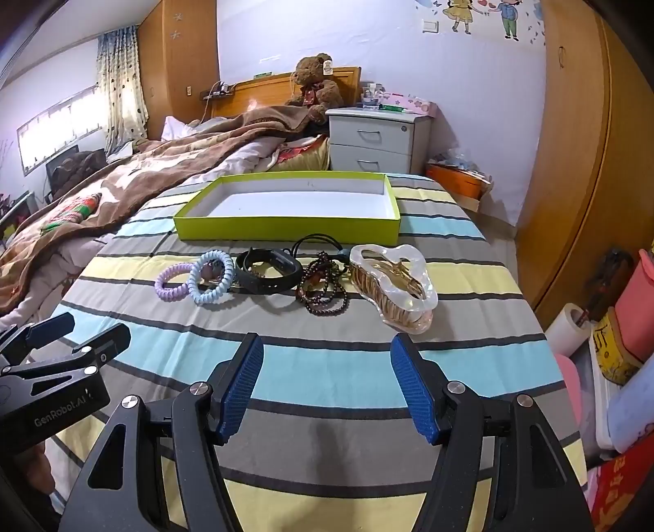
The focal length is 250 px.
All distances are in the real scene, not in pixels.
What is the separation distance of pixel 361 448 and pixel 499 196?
1.53m

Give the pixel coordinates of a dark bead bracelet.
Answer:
[323, 289]

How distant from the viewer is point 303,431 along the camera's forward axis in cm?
13.2

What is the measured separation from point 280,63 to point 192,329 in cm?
199.9

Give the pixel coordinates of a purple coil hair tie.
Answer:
[174, 282]

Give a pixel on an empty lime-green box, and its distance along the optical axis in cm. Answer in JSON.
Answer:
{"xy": [286, 229], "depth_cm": 27.3}

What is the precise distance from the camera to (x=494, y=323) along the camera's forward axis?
7.21 inches

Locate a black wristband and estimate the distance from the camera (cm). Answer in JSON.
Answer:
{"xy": [268, 270], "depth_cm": 24.7}

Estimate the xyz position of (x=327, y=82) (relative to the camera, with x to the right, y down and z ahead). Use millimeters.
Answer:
(9, -1004, 1036)

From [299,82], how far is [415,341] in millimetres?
1399

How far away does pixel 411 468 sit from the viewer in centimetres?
10.9

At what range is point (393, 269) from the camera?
19.7cm

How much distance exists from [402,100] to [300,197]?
1.10 m

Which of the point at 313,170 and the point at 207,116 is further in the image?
the point at 207,116

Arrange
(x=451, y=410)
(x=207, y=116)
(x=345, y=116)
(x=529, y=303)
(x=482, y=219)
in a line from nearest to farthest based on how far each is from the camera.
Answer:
(x=451, y=410) < (x=529, y=303) < (x=345, y=116) < (x=482, y=219) < (x=207, y=116)

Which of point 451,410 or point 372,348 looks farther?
point 372,348

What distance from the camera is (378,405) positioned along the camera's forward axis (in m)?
0.14

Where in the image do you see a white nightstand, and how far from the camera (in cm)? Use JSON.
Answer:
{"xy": [378, 137], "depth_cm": 93.7}

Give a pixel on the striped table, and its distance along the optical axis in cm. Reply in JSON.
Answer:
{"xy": [327, 377], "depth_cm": 16.1}

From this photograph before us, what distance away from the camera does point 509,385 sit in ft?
0.46

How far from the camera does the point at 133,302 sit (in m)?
0.21

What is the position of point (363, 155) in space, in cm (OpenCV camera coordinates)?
(17.2, -53.1, 102.4)

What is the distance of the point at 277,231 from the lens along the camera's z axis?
27.6 centimetres
